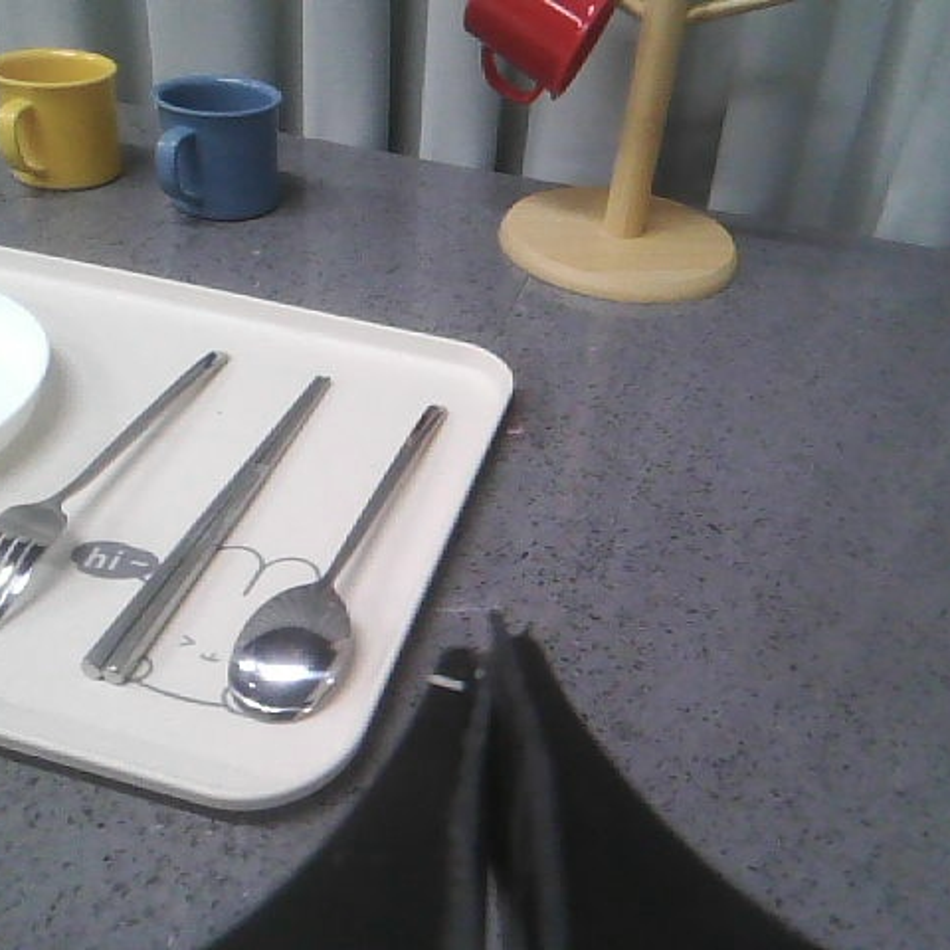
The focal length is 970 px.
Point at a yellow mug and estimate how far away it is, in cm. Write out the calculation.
Location: (56, 94)
Endpoints: (48, 47), (56, 189)
Apparent size = √((56 − 48)² + (189 − 47)²) = 142 px
True size ≈ 9.4 cm
Depth = focal length × true size ÷ apparent size = 970 × 9.4 ÷ 142 = 64.2 cm
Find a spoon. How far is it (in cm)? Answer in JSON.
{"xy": [293, 648], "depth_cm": 31.4}
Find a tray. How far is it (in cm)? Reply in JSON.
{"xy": [167, 733], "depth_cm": 29.5}
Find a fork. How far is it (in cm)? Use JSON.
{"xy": [2, 559], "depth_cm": 33.3}
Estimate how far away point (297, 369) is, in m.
0.466
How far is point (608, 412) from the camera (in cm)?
46.3
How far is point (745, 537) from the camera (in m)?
0.396
